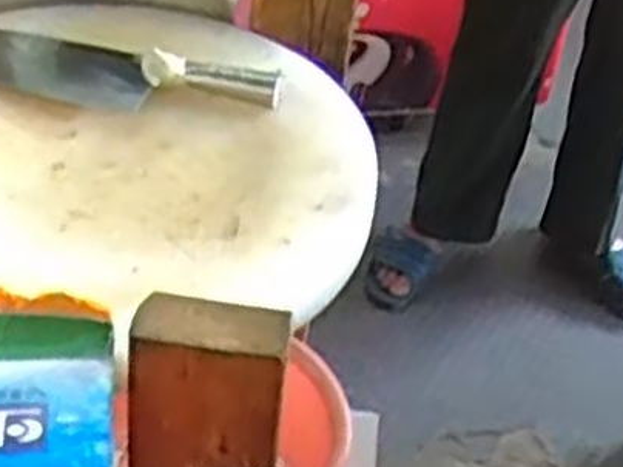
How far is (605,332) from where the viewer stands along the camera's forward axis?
6.865 feet

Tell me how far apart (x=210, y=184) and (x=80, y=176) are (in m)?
0.110

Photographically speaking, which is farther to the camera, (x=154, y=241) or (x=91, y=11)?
(x=91, y=11)

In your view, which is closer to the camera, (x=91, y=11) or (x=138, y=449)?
(x=138, y=449)

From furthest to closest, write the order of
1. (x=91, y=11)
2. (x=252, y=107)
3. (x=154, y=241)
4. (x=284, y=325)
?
1. (x=91, y=11)
2. (x=252, y=107)
3. (x=154, y=241)
4. (x=284, y=325)

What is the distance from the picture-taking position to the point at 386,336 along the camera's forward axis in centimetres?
200.9

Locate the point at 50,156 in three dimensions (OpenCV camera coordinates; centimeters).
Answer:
(-22.5, -6.7, 99.6)

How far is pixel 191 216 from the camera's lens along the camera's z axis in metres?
0.956

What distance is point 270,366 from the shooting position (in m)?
0.741

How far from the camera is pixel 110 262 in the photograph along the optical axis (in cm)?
91.0

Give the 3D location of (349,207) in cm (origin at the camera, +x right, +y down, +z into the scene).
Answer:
(3.2, -2.2, 97.1)

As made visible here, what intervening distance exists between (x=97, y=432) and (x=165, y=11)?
1.786ft

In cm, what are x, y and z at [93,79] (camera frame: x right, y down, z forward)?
(-20.1, -14.2, 106.0)

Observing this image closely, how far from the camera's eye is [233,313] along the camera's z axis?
76.0 cm

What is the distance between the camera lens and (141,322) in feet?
2.461

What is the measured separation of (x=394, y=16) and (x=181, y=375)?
5.140 feet

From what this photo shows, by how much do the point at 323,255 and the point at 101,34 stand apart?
35.0 centimetres

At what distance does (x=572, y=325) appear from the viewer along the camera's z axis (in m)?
2.085

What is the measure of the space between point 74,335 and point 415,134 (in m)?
1.628

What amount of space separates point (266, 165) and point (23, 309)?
0.276m

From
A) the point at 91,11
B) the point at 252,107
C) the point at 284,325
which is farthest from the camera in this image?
the point at 91,11

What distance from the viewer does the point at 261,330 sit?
753 millimetres

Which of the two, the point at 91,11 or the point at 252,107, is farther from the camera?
the point at 91,11
